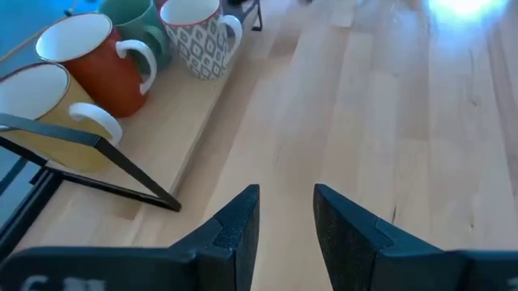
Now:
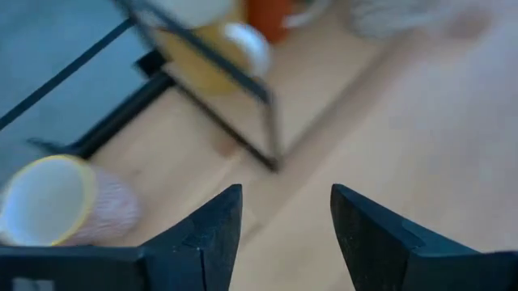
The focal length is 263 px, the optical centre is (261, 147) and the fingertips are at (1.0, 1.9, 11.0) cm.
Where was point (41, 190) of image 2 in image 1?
out of view
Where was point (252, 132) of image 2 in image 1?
[140, 185]
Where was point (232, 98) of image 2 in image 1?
[108, 168]
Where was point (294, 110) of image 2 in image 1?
[165, 163]
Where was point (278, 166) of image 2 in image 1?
[179, 206]
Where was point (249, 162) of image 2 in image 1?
[153, 213]
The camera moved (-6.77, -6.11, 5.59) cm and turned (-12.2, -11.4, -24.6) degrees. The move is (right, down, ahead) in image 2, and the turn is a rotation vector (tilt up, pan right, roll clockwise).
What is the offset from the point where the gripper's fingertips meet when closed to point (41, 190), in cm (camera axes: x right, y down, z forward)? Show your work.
Match in image 1: out of view, so can't triangulate
Depth ≈ 23.0 cm
Right of the camera ≈ -19.5 cm
Down from the camera ≈ 3.8 cm
From the fingertips = (right, down, depth) - fingertips = (-19.5, 3.8, 23.0) - (1.0, 1.9, 11.0) = (-20.5, 1.9, 12.0) cm
Between the fingers? no
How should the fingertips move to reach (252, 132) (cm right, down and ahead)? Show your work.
Match in image 1: (140, 185)
Lens distortion: small
With the camera's turn undone = (140, 185) rotated by (12.2, 11.4, 24.6) degrees = (204, 90)
Disparity in x = 204 - 252 = -48 px
Pixels from centre = 204 - 261 = -57 px
Depth = (focal length × move right - pixels from centre × move ahead) / disparity = (263 × (-6.77) - (-57) × 5.59) / (-48) = (-1780.51 - (-318.63)) / (-48) = -1461.88 / (-48) = 30.5 cm
Right of the camera = (x - centre x) × depth / focal length = (252 - 261) × 30.5 / 263 = -1.0 cm
Down from the camera = (y - centre y) × depth / focal length = (132 - 147) × 30.5 / 263 = -1.7 cm
From the fingertips = (right, down, depth) - fingertips = (-1.0, -1.7, 30.5) - (1.0, 1.9, 11.0) = (-2.0, -3.6, 19.5) cm
Between the fingers? no
